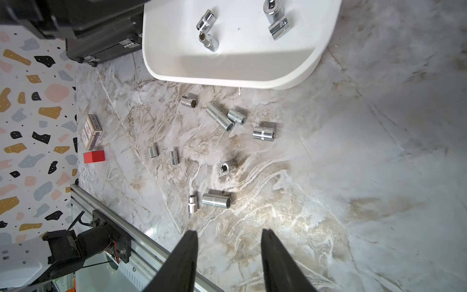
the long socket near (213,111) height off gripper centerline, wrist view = 21mm up
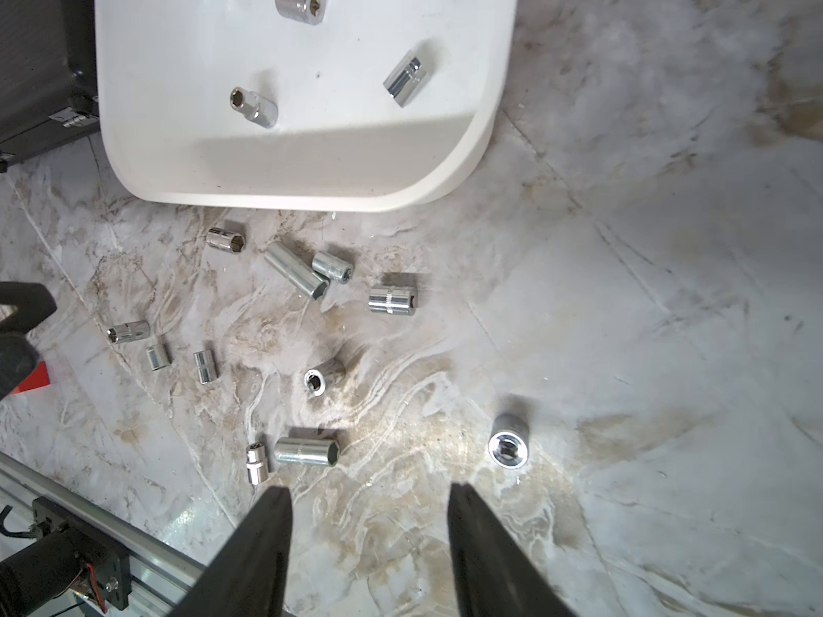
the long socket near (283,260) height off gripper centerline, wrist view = 8mm up
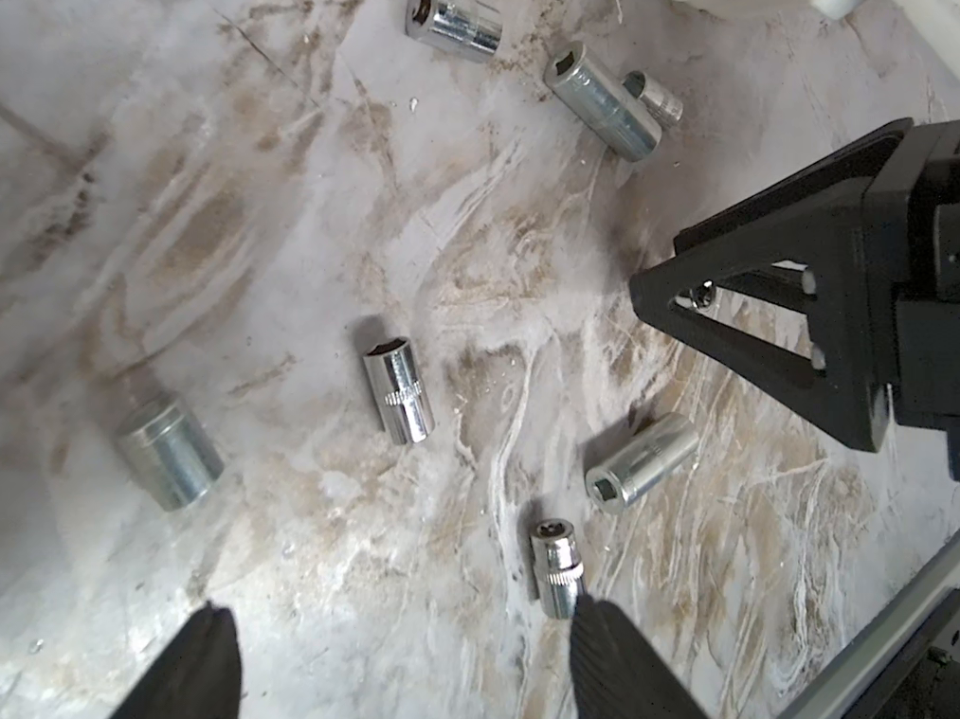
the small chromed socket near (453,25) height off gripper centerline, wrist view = 65mm up
